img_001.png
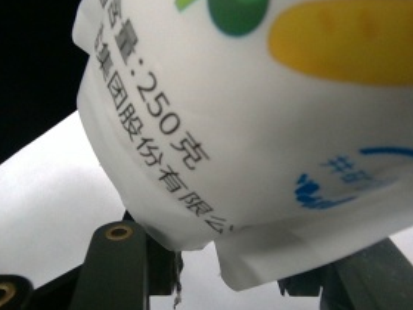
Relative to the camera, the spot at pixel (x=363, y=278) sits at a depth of 6.2 cm.
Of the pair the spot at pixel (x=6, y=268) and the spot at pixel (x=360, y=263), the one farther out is the spot at pixel (x=6, y=268).
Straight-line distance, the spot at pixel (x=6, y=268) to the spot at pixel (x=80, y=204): 6.6 cm.
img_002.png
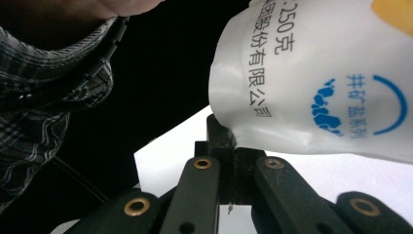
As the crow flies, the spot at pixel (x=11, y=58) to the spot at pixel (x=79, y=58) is 3.6 cm.
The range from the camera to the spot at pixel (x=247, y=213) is 20.4 cm.
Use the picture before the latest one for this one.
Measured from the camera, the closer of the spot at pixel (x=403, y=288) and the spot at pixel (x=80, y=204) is the spot at pixel (x=403, y=288).
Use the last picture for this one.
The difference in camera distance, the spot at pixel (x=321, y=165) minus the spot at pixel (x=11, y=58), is 11.2 cm.
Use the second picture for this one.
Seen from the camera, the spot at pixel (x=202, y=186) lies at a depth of 6.3 cm.
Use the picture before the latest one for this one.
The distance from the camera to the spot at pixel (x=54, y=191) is 26.7 cm.
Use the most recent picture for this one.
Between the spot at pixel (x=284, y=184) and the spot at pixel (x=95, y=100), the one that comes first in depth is the spot at pixel (x=284, y=184).
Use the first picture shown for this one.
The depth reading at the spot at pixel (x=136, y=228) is 7.6 cm.
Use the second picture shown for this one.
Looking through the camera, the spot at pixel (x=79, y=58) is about 13.3 cm away.
